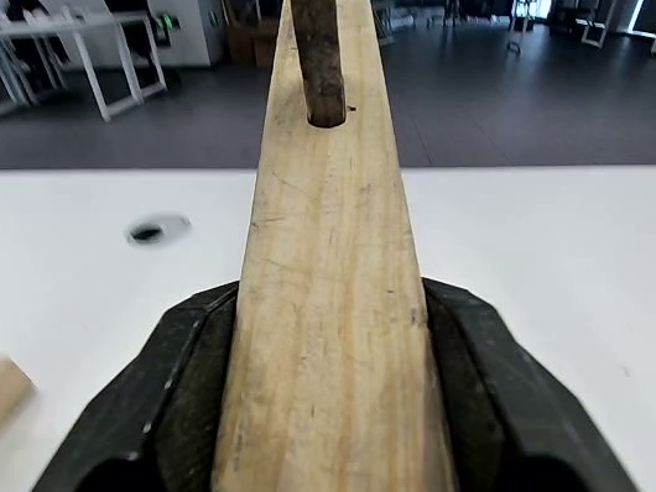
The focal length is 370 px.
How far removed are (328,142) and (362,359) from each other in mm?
63

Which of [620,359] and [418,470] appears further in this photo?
[620,359]

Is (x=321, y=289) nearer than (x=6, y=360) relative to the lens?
Yes

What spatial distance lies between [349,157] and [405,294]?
0.044 meters

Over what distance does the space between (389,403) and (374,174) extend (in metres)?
0.059

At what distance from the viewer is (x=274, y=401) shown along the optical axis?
0.221 feet

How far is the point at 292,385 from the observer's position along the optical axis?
6.9 cm

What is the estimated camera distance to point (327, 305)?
7.9 centimetres

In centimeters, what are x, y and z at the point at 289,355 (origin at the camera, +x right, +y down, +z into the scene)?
(-0.8, 2.2, 7.3)

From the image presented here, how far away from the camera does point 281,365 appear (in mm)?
71

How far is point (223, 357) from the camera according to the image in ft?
0.240

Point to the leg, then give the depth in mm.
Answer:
(318, 46), 101 mm

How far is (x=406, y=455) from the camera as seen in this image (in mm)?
62

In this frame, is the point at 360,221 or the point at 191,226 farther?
the point at 191,226

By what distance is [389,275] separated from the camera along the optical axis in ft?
0.273

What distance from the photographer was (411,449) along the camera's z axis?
6.2 centimetres

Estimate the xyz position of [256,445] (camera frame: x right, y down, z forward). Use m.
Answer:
(-0.012, 0.034, 0.063)
